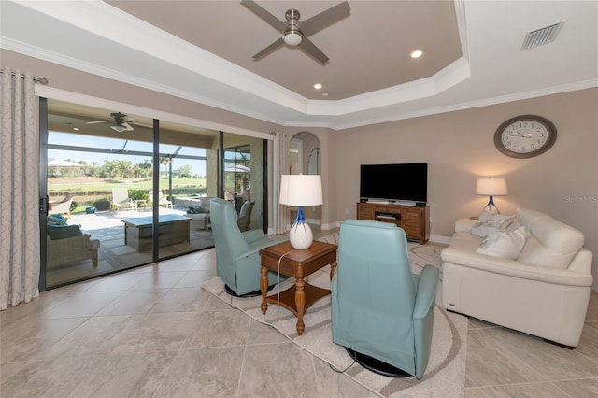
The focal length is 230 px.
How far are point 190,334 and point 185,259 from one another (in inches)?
82.2

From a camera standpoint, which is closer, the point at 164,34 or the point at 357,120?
the point at 164,34

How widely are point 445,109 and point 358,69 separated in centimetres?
219

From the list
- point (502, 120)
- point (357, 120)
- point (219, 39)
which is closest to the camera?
point (219, 39)

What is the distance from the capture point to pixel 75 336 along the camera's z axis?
1.98 meters

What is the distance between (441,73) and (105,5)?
4.46 metres

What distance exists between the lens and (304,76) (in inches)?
153

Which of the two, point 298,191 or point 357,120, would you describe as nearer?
point 298,191

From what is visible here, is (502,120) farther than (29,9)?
Yes

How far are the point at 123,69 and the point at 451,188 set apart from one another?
18.9 feet

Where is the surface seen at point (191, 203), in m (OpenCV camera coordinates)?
(-1.98, 0.08, 4.29)

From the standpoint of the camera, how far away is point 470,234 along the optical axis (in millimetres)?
3500

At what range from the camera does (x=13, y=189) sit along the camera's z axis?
2453 mm

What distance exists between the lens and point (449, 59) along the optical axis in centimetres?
335

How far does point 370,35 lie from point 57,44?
3494 mm

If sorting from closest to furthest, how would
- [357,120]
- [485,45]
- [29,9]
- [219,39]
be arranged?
[29,9] < [485,45] < [219,39] < [357,120]

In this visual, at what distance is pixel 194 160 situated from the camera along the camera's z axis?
4.27 metres

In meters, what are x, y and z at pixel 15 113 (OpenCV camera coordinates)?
(-2.95, -0.89, 2.43)

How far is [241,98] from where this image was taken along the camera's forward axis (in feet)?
13.5

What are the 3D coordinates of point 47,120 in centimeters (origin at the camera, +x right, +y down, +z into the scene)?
(-293, -91, 272)

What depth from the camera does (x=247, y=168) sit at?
5.34 metres

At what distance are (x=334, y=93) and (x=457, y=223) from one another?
3264 millimetres

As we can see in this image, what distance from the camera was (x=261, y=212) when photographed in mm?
5637
